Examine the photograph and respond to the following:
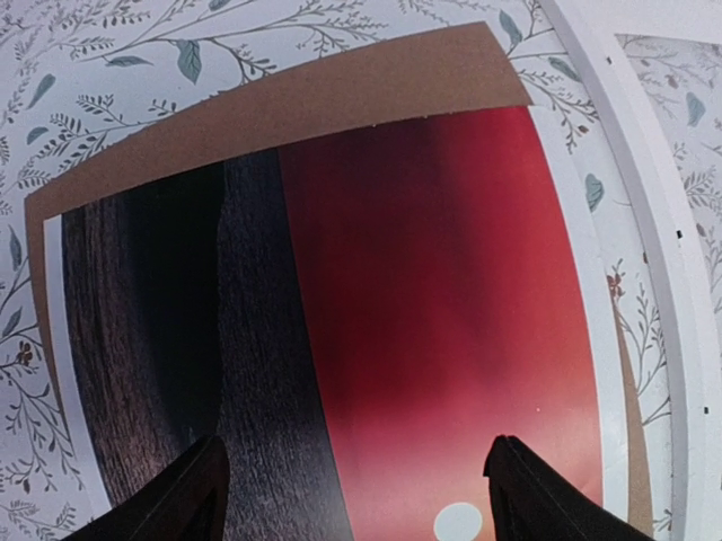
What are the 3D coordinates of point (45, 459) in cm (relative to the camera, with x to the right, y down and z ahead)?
(-19.1, 11.9, 16.1)

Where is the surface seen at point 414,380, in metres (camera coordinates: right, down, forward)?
(0.025, 0.050, 0.162)

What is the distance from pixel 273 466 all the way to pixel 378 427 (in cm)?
5.2

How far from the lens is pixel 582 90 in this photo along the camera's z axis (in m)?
0.179

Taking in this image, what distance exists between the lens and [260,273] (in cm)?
16.9

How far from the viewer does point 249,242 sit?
17.1cm

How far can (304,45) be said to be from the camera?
186 millimetres

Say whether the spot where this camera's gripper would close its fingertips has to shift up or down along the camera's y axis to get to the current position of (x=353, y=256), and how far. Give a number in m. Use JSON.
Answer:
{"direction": "up", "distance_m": 0.056}

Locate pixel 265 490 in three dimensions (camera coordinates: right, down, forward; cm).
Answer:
(-4.3, 10.6, 15.6)

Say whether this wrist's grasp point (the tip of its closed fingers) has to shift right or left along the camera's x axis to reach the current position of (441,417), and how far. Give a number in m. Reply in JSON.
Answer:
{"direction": "right", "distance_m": 0.037}

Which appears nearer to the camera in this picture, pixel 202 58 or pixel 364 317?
pixel 364 317

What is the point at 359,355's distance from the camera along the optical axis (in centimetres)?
16.3

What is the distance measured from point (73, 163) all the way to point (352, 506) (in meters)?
0.243

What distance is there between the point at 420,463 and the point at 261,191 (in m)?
0.145

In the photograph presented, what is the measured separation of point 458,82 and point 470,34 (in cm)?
3.8

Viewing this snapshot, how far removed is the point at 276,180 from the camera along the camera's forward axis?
17.4cm

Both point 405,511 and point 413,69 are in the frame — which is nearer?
point 405,511

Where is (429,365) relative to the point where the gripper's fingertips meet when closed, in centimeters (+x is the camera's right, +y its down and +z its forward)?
(3.1, -0.8, 6.9)

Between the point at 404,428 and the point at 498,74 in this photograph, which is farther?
the point at 498,74

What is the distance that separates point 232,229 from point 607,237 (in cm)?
18.6

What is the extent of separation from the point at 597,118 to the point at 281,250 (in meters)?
0.185

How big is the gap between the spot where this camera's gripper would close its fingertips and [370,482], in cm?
7.9

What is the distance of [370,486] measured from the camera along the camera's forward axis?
0.156 metres

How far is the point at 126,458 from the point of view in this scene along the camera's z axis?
15.9cm

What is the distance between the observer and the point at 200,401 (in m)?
0.162
